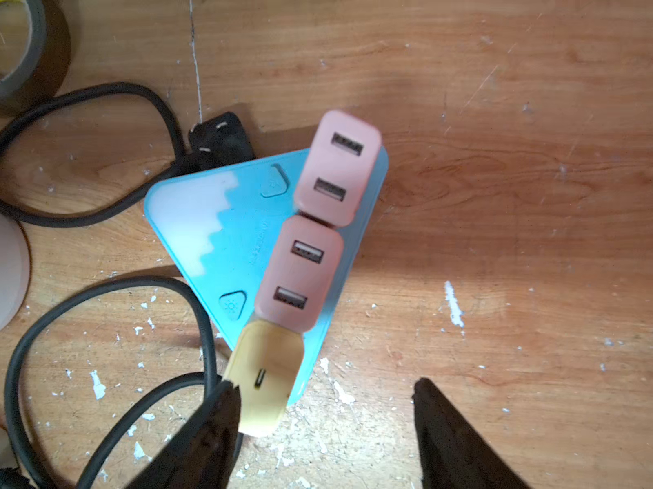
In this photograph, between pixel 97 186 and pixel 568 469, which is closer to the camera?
pixel 568 469

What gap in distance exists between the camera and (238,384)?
98 mm

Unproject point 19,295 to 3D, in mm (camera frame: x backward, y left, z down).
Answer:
(-201, 227, 35)

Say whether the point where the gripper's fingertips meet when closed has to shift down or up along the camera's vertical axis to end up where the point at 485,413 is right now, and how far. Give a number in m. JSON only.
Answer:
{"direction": "down", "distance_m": 0.049}

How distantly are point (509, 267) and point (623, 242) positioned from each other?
6.7 cm

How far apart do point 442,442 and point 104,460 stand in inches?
8.59

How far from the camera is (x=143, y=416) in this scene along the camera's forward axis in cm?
19.6

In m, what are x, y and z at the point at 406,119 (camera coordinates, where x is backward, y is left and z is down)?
(-0.182, -0.053, -0.078)

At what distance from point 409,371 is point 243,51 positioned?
0.235 m

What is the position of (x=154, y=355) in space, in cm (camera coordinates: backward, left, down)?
(-19.7, 12.3, 7.4)

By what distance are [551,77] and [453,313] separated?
15.4cm

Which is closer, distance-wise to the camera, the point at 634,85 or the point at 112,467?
the point at 634,85

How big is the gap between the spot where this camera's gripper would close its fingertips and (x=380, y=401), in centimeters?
10.2

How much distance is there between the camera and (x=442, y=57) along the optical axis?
181mm

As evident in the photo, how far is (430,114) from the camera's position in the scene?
18.1 cm

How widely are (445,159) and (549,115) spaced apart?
69mm

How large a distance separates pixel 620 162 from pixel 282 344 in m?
0.224

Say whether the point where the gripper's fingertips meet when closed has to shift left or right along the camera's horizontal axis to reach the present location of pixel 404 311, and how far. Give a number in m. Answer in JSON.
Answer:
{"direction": "right", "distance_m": 0.051}

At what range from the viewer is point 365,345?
0.181 metres

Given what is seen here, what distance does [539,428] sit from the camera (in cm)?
17.0

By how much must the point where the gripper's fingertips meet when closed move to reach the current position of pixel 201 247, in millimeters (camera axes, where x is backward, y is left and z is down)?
(-49, 67, -47)

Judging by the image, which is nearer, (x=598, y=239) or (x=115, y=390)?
(x=598, y=239)

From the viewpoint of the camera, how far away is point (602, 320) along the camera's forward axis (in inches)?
6.63

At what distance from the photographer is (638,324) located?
0.166 m

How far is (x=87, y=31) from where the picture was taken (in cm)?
20.7
